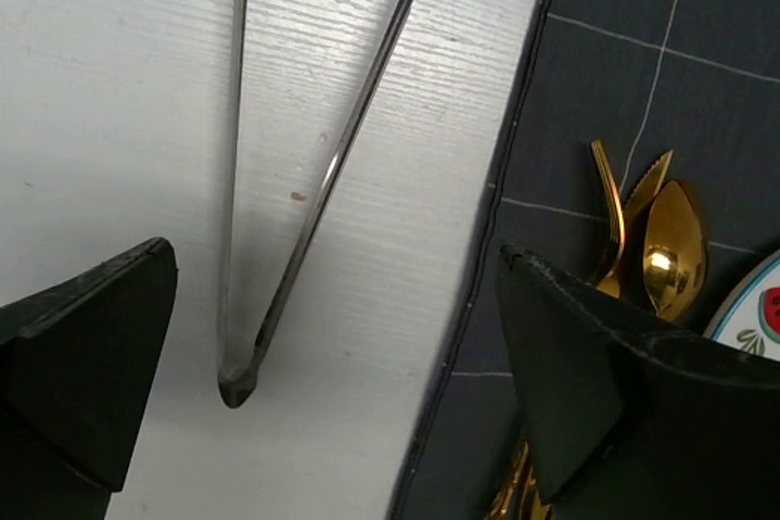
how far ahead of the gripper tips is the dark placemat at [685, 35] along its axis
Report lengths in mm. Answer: That'd be 158 millimeters.
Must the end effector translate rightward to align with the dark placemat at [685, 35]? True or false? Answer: true
